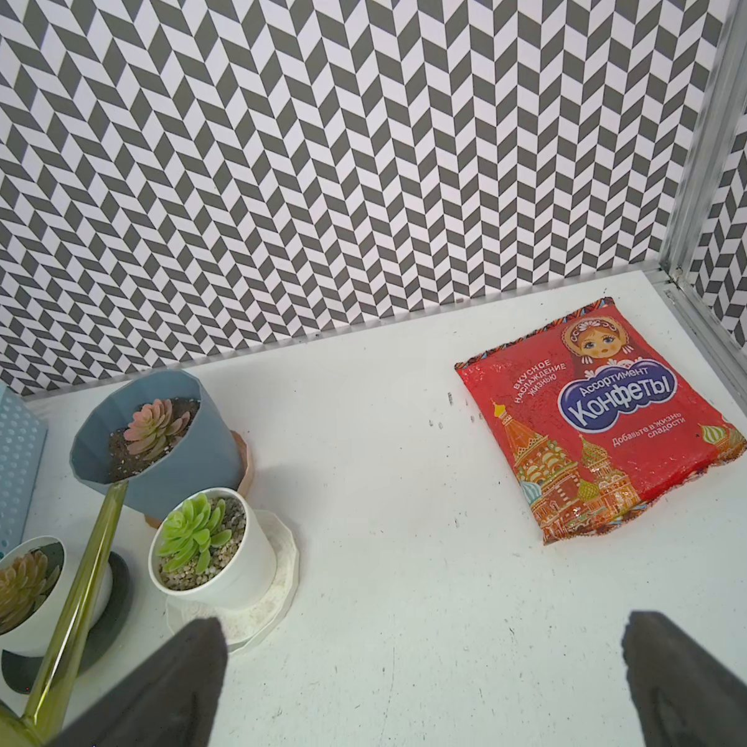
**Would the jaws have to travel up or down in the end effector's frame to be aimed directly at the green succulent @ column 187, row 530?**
down

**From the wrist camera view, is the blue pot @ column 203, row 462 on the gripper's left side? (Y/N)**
Y

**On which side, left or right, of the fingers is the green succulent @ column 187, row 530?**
left

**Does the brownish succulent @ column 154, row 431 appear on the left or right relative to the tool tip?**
left

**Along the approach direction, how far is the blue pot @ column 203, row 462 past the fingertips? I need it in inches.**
11.7

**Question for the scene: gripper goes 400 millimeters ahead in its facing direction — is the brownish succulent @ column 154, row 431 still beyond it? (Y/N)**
N

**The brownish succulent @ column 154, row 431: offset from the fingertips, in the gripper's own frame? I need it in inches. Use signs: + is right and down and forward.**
(-10.3, 5.7, 12.1)

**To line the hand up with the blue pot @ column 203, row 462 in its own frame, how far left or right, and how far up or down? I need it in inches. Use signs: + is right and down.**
(-8.3, 6.8)

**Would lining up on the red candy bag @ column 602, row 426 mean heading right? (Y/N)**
Y

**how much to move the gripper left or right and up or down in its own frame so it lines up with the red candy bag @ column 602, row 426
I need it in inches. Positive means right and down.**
(7.8, 5.1)

